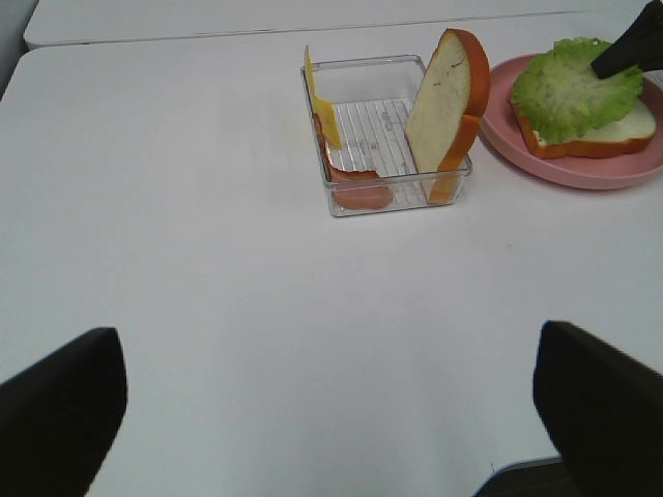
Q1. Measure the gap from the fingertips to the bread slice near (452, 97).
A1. It's 0.36 m.

